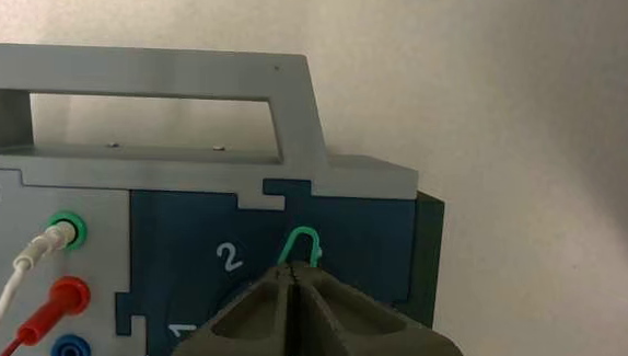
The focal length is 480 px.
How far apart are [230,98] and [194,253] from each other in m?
0.054

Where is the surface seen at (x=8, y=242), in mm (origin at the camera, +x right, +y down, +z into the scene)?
(-106, 22, 152)

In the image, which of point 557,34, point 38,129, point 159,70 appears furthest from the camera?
point 557,34

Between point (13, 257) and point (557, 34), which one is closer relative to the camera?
point (13, 257)

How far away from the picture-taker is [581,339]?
280 millimetres

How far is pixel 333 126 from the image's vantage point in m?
0.249

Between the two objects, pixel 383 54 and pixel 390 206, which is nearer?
pixel 390 206

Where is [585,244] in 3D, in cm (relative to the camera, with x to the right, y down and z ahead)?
(14.6, 3.7, 27.3)

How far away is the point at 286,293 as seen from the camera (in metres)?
0.110

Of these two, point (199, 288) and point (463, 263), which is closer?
point (199, 288)

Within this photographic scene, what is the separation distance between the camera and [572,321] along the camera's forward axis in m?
0.278

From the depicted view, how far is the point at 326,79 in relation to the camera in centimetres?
24.6

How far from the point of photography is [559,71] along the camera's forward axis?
25.9cm

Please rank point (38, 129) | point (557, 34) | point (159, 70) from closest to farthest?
point (159, 70)
point (38, 129)
point (557, 34)

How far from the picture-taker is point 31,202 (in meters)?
0.151

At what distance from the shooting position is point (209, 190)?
0.158m

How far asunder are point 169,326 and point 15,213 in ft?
0.217

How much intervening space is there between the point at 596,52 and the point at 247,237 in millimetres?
210

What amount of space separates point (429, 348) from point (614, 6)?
24.7cm

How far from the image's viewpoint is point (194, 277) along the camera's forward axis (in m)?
0.161

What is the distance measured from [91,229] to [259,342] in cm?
9.8

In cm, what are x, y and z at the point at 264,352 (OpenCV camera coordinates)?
(-0.9, 3.0, 8.1)
